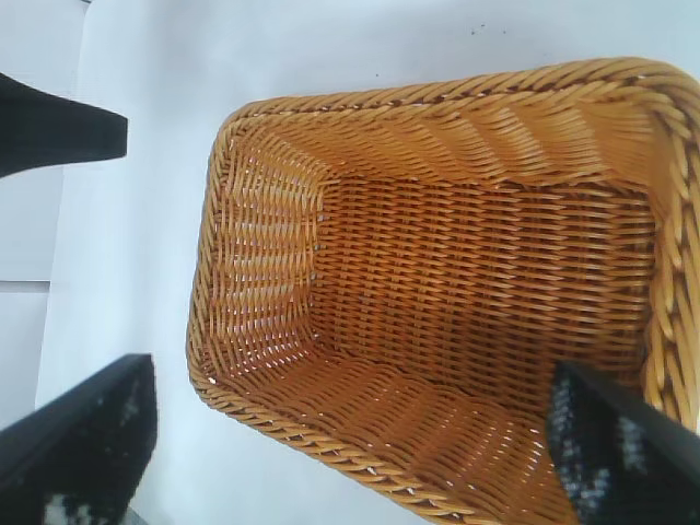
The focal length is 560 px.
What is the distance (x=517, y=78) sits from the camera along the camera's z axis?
235 mm

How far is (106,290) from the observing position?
1.932 ft

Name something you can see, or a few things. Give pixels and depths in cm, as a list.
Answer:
- basket (263, 109): 32.6 cm

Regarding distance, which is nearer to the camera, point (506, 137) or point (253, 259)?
point (506, 137)

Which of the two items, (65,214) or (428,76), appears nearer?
(428,76)

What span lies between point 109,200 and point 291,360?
337 mm

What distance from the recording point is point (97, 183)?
617mm

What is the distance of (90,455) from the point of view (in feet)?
0.305

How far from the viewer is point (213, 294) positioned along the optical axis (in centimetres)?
34.7

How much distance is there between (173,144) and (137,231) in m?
0.097

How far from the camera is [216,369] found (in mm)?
346

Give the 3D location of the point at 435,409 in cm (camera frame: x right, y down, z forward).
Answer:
(4.1, 8.4, 30.7)

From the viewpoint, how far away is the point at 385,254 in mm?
358

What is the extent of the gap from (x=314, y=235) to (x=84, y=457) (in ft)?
1.003

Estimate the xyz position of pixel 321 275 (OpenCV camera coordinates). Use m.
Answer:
(-0.028, 0.014, 0.390)

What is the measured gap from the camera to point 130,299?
0.556m

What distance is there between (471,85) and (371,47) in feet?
0.519
